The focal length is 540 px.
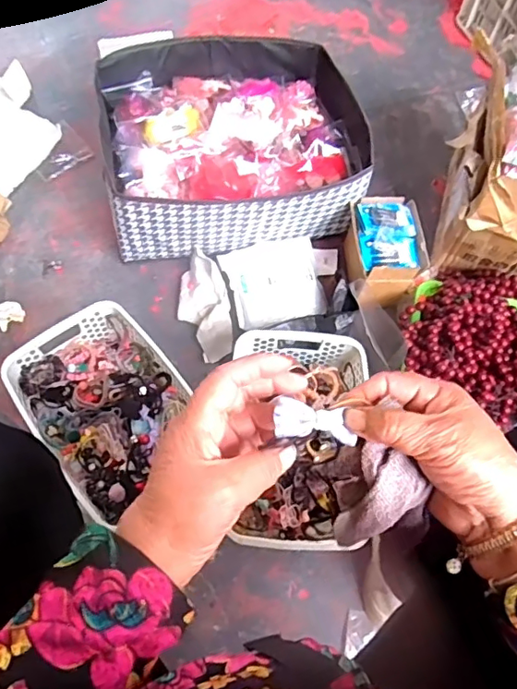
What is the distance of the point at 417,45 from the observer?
1279 mm

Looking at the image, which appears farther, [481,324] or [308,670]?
[481,324]

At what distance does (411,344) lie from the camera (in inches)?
31.18

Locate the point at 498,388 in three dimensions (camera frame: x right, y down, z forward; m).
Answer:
(0.345, 0.063, 0.778)

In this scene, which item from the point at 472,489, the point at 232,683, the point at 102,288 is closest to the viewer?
the point at 472,489

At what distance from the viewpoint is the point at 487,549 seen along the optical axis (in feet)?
1.030

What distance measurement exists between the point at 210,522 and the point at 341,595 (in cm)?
55.4

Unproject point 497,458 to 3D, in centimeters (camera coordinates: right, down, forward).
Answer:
(13.5, 6.4, 30.7)

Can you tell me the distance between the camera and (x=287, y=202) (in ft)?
2.721

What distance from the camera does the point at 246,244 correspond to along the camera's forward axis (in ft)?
3.088

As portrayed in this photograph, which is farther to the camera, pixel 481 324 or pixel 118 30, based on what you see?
pixel 118 30

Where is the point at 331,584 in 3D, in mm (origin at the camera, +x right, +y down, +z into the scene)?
(102, 333, 755)

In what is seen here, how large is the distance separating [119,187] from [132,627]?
28.00 inches

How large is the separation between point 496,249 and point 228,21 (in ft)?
2.778

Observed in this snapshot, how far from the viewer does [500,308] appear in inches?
33.42

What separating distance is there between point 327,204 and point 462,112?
1.762 ft

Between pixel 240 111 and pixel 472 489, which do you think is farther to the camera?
pixel 240 111

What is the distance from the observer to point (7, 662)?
256 mm

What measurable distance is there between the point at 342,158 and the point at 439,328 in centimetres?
34.4

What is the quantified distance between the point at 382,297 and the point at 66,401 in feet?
1.761

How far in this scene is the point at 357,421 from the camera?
32.4 centimetres

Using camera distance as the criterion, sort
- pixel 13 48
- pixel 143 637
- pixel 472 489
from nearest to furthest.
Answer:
1. pixel 143 637
2. pixel 472 489
3. pixel 13 48

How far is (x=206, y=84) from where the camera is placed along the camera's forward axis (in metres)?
0.964
